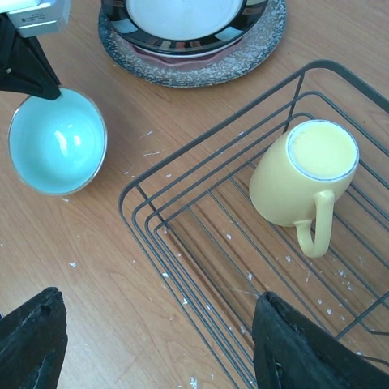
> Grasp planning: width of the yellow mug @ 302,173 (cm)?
7.9 cm.
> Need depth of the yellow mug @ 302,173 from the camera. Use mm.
250 mm.
